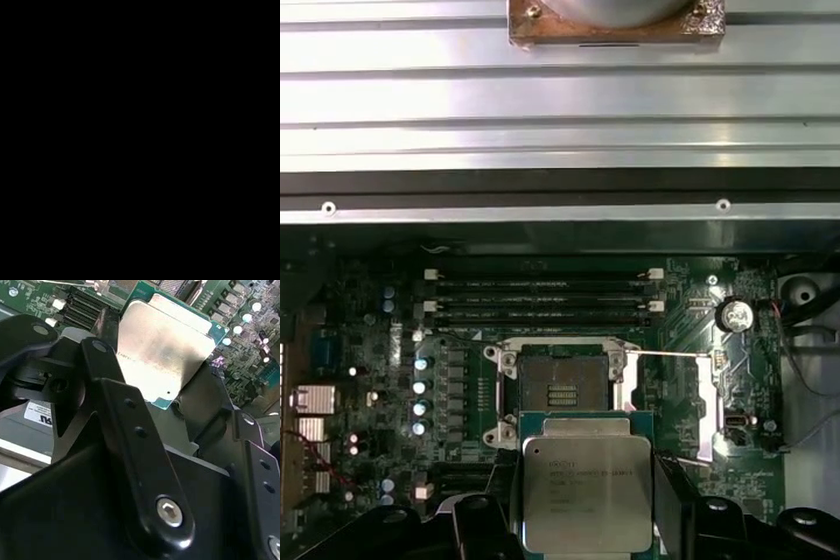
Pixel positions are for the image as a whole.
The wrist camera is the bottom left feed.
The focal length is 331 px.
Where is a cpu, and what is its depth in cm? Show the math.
Location: (164, 346)
Edges: (119, 325), (197, 370)
Apparent size = √((197 - 119)² + (370 - 325)²) = 90 px
Actual size ≈ 4.1 cm
Distance = focal length × actual size / apparent size = 331 × 4.1 / 90 = 15.1 cm
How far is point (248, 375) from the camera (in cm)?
33.7
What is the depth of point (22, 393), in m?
0.10
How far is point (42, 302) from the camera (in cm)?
29.6
